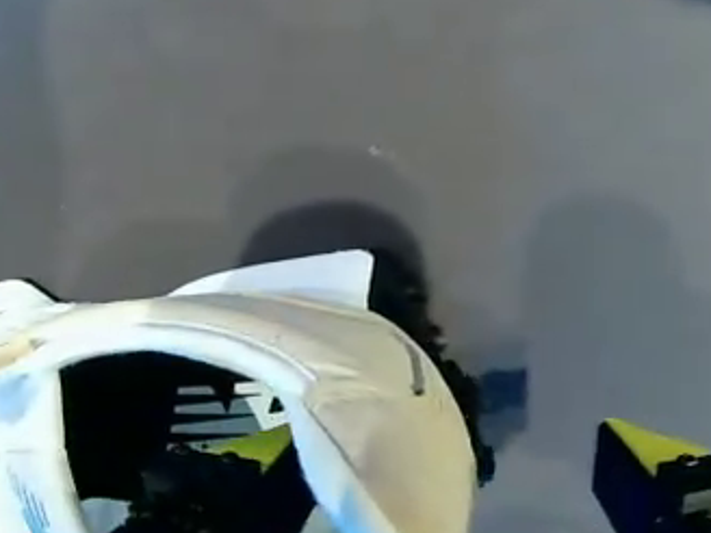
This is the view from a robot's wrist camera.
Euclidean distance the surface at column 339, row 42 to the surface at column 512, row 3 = 78 mm.
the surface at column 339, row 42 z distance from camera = 165 mm.
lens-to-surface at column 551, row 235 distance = 171 mm.
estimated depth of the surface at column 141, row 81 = 163 mm.
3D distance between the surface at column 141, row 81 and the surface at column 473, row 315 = 165 mm.
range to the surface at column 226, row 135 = 165 mm.
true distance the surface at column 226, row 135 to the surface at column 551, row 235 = 134 mm.
